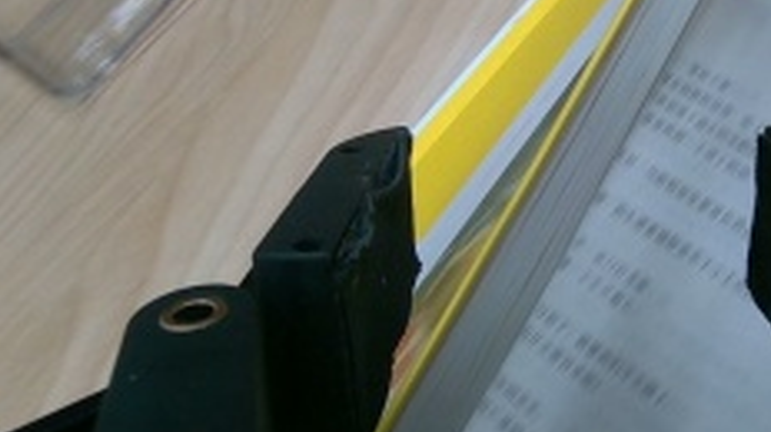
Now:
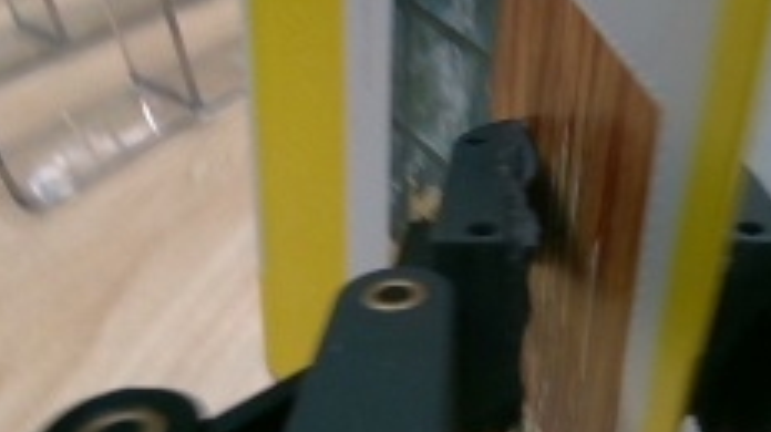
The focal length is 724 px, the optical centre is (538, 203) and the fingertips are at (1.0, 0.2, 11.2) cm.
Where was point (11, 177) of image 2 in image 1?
[37, 73]
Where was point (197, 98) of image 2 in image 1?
out of view
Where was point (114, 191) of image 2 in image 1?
[154, 54]
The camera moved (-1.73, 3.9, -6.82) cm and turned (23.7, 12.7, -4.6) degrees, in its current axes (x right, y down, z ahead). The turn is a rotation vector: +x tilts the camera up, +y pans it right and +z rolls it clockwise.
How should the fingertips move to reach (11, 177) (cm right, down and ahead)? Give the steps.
Match in image 1: (37, 73)
Lens distortion: small
Corrected for the turn = (37, 73) rotated by (-23.7, -12.7, 4.6) degrees = (-246, 326)
Shift in x = -246 - 11 = -257 px
Pixels from centre = -246 - 538 = -784 px
Depth = (focal length × move right - pixels from centre × move ahead) / shift = (724 × (-1.73) - (-784) × (-6.82)) / (-257) = (-1252.52 - 5346.88) / (-257) = -6599.4 / (-257) = 25.7 cm
Right of the camera ≈ -18.9 cm
Down from the camera ≈ -0.9 cm
From the fingertips = (right, down, depth) - fingertips = (-18.9, -0.9, 25.7) - (1.0, 0.2, 11.2) = (-19.9, -1.1, 14.5) cm
If I closed now, would that point be between the fingertips? no
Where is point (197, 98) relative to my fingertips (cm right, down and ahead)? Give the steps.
Match in image 1: out of view, so can't triangulate
Depth by eye ≈ 31.9 cm
Right of the camera = (x - centre x) × depth / focal length = (197 - 538) × 31.9 / 724 = -15.0 cm
Down from the camera = (y - centre y) × depth / focal length = (98 - 203) × 31.9 / 724 = -4.6 cm
From the fingertips = (right, down, depth) - fingertips = (-15.0, -4.6, 31.9) - (1.0, 0.2, 11.2) = (-16.0, -4.8, 20.7) cm
If I closed now, would that point be between the fingertips? no
